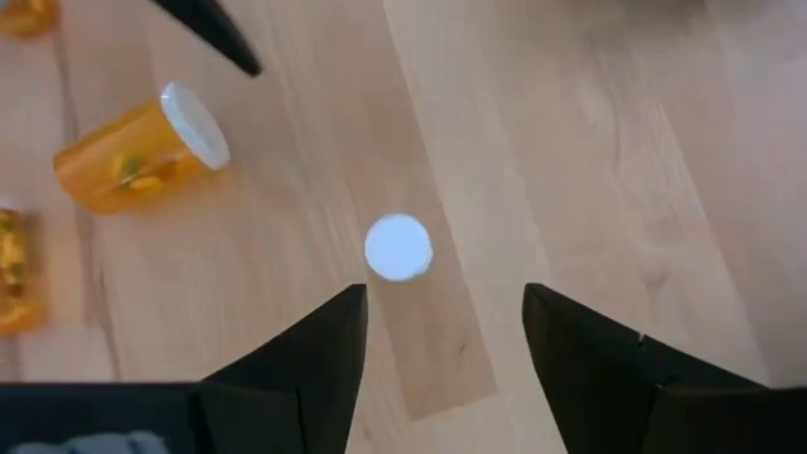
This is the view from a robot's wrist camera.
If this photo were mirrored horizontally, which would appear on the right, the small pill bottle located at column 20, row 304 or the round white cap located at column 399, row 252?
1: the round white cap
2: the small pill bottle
2: the small pill bottle
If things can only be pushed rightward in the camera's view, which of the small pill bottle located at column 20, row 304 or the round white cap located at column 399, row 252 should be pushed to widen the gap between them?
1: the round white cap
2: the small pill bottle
1: the round white cap
